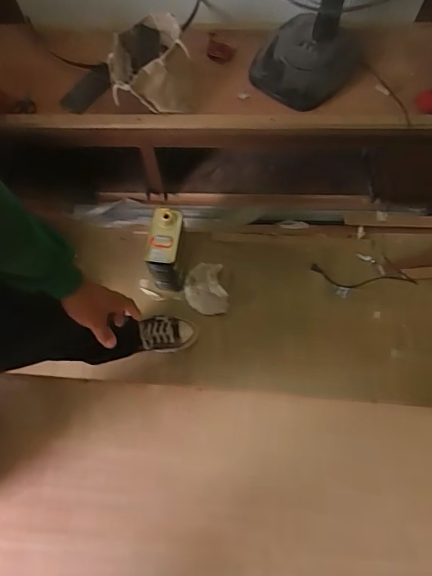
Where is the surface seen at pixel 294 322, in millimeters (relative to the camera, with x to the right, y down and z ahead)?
(245, 95, 1254)

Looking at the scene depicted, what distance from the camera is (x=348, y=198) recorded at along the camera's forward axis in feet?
4.25

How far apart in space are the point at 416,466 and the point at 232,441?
324 millimetres

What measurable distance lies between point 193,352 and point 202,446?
494 mm

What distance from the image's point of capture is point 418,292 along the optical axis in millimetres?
1229

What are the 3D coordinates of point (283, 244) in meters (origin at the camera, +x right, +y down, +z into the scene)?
(0.222, -0.156, 1.295)

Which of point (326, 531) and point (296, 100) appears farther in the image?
point (296, 100)

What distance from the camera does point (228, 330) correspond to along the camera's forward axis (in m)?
1.26

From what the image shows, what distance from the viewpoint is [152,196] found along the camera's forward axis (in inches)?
51.88

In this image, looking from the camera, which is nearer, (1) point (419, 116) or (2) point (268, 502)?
(2) point (268, 502)

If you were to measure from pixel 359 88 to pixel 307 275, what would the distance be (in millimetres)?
567

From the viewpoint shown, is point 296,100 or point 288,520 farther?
point 296,100

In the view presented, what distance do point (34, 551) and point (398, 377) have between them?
0.95 metres

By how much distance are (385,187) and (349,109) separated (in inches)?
14.64

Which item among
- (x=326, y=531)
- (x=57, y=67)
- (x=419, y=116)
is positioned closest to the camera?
(x=326, y=531)

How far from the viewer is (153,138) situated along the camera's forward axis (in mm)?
1034

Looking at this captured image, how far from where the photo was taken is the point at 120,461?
74.8 centimetres

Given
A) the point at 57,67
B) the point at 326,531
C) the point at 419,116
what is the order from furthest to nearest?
1. the point at 57,67
2. the point at 419,116
3. the point at 326,531

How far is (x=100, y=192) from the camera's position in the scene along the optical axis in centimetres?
131.3

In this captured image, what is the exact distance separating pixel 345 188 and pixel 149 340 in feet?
2.60

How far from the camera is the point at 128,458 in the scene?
74.9 centimetres

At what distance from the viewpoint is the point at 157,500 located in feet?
2.38

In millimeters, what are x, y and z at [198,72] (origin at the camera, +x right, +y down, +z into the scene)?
(-51, -634, 1074)
